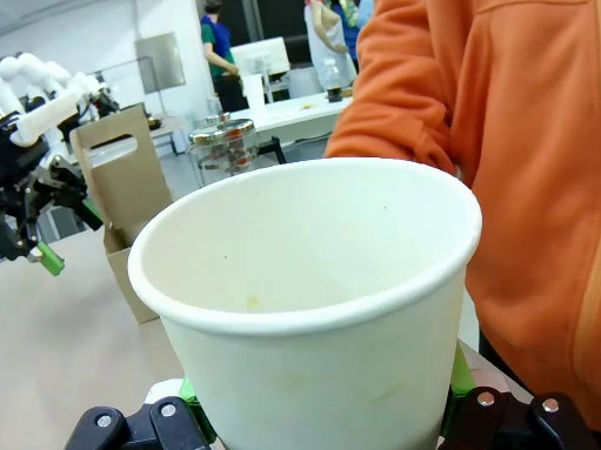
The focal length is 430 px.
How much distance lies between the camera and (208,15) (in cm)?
393.2

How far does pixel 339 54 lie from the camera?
2.914 metres

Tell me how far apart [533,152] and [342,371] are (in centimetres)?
23.2

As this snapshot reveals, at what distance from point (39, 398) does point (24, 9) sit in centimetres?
592.9

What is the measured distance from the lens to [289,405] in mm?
75

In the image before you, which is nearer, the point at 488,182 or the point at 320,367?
the point at 320,367

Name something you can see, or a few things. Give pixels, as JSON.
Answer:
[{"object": "cup", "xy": [314, 293]}]

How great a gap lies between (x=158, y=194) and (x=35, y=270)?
35.6 centimetres

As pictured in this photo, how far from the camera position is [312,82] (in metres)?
4.672

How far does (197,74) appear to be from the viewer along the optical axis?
597.5cm

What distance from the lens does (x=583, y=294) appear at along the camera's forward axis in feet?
0.730

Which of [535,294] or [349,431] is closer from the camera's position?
[349,431]

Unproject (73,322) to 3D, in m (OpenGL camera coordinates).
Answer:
(-0.291, -0.124, -0.486)

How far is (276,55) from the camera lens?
16.040 ft

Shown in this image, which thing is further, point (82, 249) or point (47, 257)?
point (82, 249)

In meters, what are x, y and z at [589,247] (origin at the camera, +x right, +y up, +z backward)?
(0.173, -0.013, -0.215)

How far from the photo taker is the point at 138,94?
5698 mm
